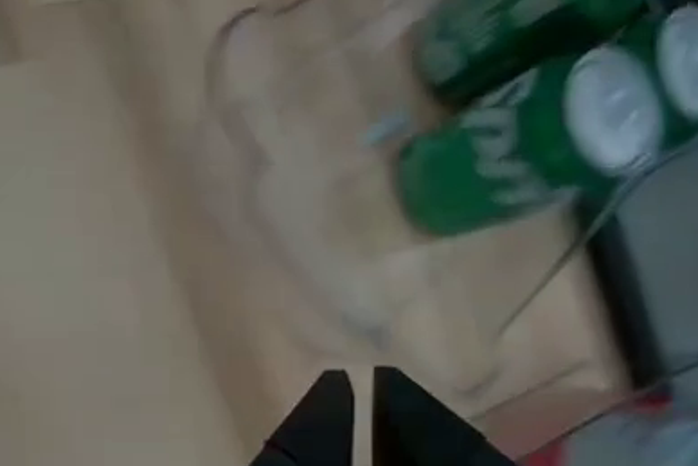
> Checking: how far is the green soda can at (562, 134) from my camera right now? Give it in centimetres.
23.4 cm
> How wide must the gripper open to fit around the green soda can at (562, 134)? Give it in centimetres.
5.6 cm
> How big is the green soda can at (562, 134) along its longest side? Give it in centimetres.
12.8 cm
